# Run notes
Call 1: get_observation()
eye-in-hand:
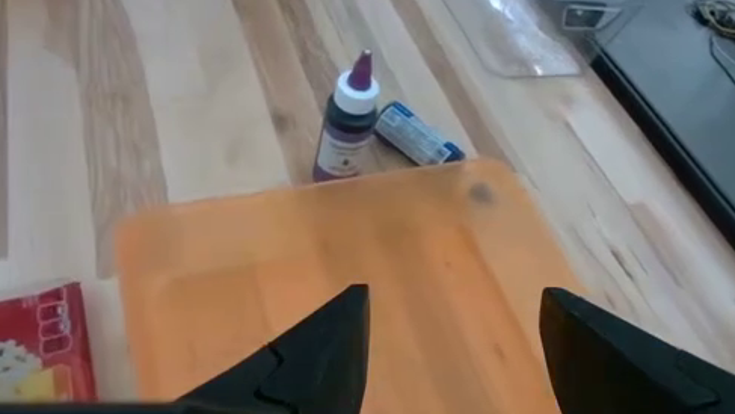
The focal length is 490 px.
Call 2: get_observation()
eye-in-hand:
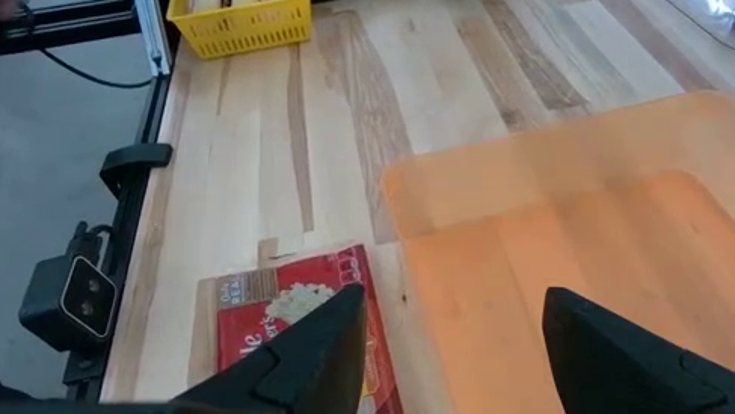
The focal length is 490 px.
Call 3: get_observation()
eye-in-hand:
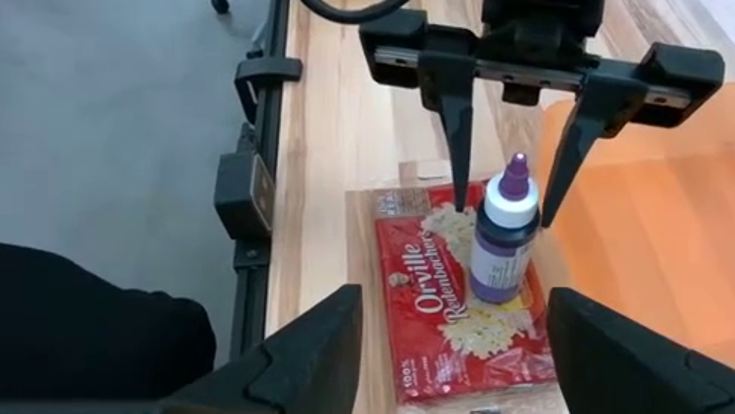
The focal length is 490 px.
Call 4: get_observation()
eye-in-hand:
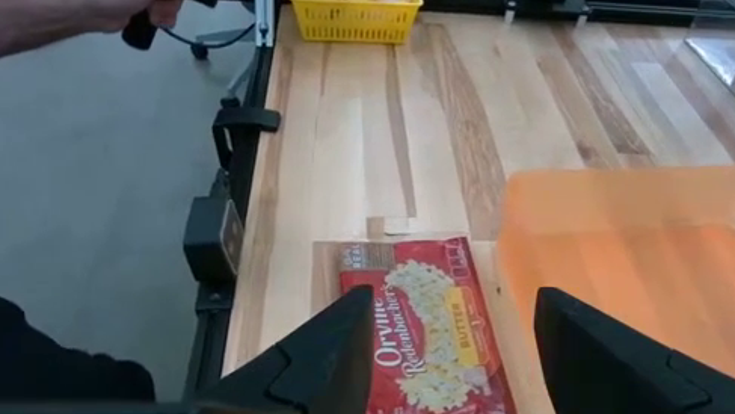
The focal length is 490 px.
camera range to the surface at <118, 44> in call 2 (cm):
64.8
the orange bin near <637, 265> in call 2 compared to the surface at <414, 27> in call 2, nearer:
orange bin near <637, 265> in call 2
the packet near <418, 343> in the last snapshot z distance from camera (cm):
32.4
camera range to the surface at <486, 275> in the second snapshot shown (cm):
33.2
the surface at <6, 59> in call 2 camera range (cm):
258.3
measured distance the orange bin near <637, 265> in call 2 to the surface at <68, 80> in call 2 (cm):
263.8
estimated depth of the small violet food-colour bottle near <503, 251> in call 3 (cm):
25.3
